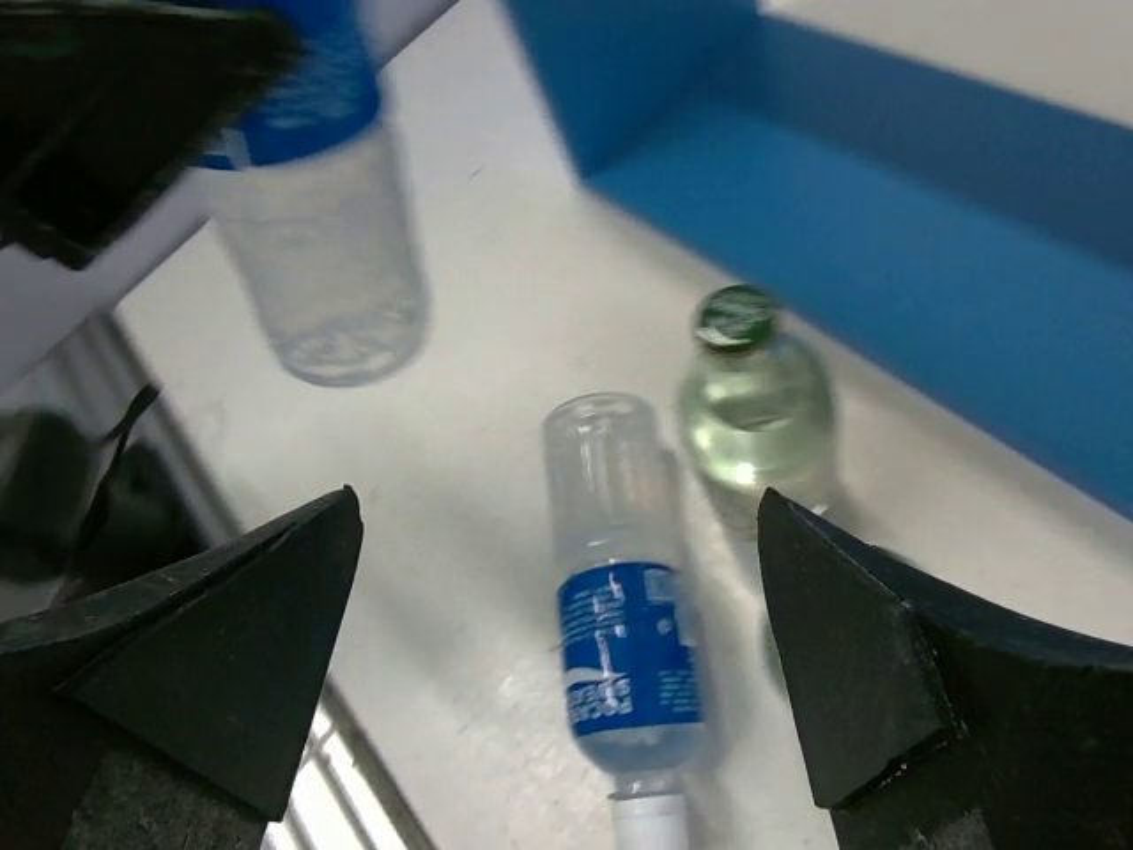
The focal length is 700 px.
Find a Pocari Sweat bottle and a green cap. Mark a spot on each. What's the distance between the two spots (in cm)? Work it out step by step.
Pocari Sweat bottle: pixel (631, 682), depth ≈ 28.8 cm
Green cap: pixel (737, 314), depth ≈ 23.0 cm
Difference across the image ≈ 14.7 cm
Depth difference = 28.8 - 23.0 = 5.8 cm
Distance = √(difference across the image² + depth difference²) = √(14.7² + 5.8²) = 15.8 cm
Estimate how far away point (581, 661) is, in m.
0.299
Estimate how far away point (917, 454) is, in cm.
35.6
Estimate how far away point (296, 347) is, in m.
0.253
